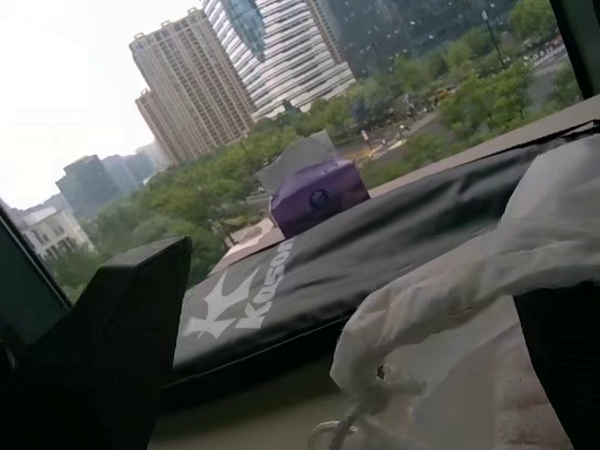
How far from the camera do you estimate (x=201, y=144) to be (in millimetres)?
1404

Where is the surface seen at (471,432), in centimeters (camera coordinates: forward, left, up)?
(13.0, -5.0, -6.1)

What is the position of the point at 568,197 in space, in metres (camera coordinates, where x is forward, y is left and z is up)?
(0.078, -0.048, 0.005)

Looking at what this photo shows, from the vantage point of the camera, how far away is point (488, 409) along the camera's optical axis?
0.131 meters

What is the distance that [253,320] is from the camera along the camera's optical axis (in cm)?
27.3

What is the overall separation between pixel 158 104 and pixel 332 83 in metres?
0.544

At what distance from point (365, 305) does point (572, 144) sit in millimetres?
68

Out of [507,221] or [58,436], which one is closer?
[58,436]

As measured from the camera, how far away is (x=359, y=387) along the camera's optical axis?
13.7 cm

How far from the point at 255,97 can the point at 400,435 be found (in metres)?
1.321

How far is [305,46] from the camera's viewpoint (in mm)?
1337

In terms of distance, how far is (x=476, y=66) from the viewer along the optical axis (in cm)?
130.5

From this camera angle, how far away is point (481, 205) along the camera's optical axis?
0.254 metres

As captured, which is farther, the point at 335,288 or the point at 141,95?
the point at 141,95

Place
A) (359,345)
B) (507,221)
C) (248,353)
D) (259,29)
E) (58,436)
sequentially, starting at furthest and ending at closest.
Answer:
(259,29) → (248,353) → (359,345) → (507,221) → (58,436)

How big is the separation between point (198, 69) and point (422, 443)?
1369 millimetres

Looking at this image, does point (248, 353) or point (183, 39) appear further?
point (183, 39)

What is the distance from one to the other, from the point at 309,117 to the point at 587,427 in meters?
1.385

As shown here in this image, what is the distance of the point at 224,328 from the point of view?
0.284 m

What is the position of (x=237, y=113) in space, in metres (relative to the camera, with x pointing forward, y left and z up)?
(1.380, 0.191, 0.345)

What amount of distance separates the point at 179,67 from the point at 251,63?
0.220m

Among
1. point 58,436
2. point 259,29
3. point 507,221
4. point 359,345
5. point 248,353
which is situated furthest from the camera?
point 259,29

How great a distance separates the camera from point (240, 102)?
4.496ft
